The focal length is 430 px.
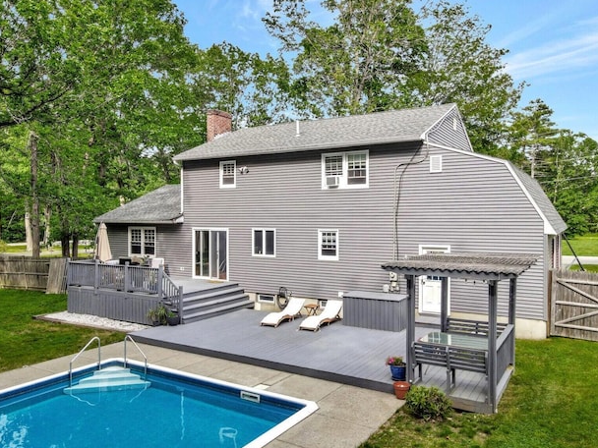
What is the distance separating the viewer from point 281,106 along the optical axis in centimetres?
3633

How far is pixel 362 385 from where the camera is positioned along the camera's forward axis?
867 cm

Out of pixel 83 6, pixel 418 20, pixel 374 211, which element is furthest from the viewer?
pixel 418 20

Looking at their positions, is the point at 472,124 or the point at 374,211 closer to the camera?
the point at 374,211

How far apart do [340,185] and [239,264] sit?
17.3 feet

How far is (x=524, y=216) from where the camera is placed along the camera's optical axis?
1206 cm

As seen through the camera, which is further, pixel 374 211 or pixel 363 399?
pixel 374 211

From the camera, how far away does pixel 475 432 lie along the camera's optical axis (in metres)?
6.73

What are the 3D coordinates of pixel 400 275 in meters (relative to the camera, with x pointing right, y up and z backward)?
(3.29, -1.67, -13.98)

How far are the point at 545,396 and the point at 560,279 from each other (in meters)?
5.15

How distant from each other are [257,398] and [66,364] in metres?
5.10

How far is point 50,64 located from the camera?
18520 mm

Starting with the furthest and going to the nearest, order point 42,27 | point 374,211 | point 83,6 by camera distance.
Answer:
point 83,6, point 42,27, point 374,211

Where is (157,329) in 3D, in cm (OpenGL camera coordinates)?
(-426, -319, -1313)

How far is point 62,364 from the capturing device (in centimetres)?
1026

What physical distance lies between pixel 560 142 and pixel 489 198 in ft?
149

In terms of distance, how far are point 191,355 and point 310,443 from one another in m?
5.52

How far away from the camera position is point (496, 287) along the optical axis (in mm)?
7367

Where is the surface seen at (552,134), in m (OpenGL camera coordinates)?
(28.40, 10.09, -48.40)

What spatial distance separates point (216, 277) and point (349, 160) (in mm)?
7253

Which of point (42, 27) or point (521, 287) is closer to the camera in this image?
point (521, 287)

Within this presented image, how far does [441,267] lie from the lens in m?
7.68

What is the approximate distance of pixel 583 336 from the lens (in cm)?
1203
